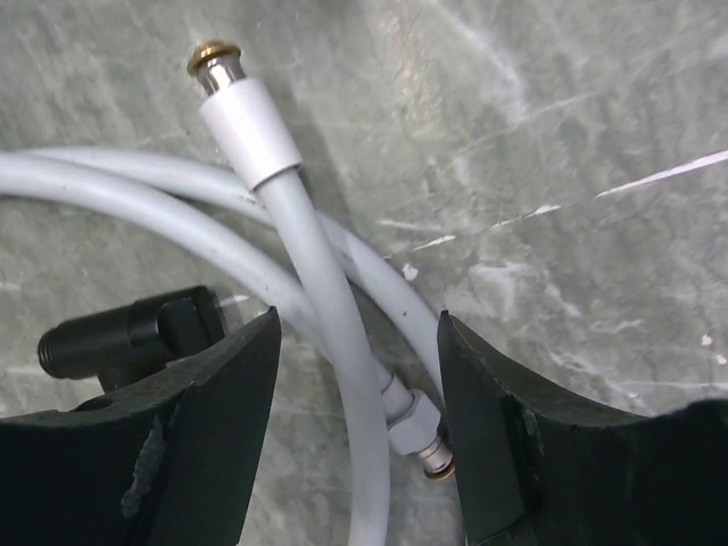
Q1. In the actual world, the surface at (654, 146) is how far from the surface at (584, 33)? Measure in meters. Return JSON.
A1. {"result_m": 0.048}

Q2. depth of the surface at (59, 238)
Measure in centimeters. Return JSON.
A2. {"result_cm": 17.5}

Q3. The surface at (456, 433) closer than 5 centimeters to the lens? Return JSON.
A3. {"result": false}

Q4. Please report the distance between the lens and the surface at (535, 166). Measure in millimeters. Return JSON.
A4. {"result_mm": 165}

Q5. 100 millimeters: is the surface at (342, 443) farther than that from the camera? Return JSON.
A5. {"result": true}

